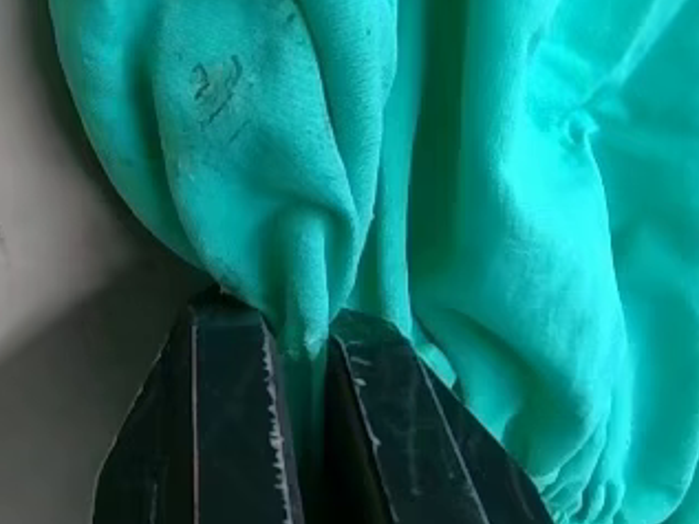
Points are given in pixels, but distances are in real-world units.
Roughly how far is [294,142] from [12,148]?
0.095 ft

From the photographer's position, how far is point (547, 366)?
0.104 metres

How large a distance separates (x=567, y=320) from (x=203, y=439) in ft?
0.172

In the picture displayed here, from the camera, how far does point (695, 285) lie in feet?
0.426

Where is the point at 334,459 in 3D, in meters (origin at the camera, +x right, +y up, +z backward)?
(-0.001, -0.017, -0.075)

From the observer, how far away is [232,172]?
79mm

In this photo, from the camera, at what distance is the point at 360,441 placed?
7.0 cm

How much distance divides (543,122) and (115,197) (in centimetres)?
5.4

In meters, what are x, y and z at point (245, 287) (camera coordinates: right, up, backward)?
(-0.010, -0.002, -0.081)

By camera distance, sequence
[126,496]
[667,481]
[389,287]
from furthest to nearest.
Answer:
[667,481]
[389,287]
[126,496]

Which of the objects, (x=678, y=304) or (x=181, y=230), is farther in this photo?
(x=678, y=304)

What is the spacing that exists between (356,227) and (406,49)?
0.080ft

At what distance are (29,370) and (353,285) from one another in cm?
3.6

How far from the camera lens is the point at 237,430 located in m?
0.067

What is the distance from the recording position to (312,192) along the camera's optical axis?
3.17 inches

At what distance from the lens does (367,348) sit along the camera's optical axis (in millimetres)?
79

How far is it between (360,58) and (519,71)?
23 millimetres

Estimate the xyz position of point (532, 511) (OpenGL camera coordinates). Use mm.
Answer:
(14, -19, -68)

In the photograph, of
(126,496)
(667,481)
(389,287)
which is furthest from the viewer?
(667,481)

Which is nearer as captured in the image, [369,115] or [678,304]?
[369,115]

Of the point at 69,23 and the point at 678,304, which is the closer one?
the point at 69,23

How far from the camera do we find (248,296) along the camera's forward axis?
82 mm

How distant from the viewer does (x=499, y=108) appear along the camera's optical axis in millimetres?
95
